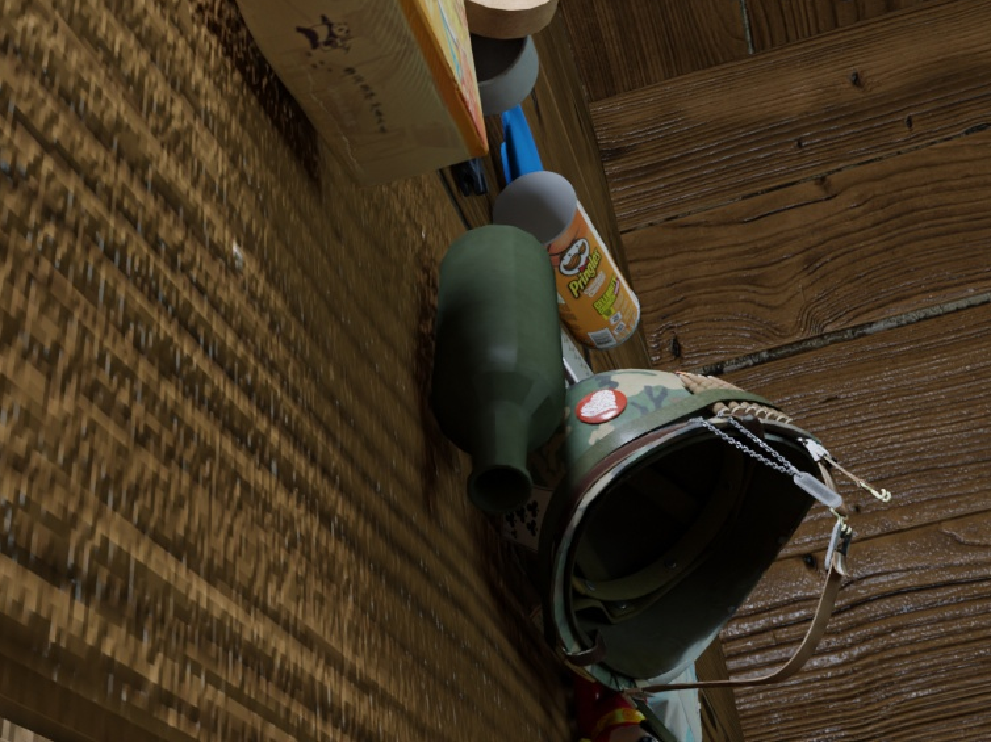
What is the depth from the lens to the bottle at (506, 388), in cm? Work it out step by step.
Edge pixels: (499, 224), (497, 514)
Physical size parallel to the image plane ≈ 15.8 cm
Apparent size = sqrt((499 - 497)^2 + (514 - 224)^2) = 290 px
Focal length ≈ 1210 px
Distance = focal length * physical size / apparent size = 1210 * 15.8 / 290 = 65.9 cm
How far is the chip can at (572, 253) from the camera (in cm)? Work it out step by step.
Edge pixels: (515, 179), (627, 340)
Physical size parallel to the image plane ≈ 18.0 cm
Apparent size = sqrt((627 - 515)^2 + (340 - 179)^2) = 196 px
Distance = focal length * physical size / apparent size = 1210 * 18.0 / 196 = 111.1 cm
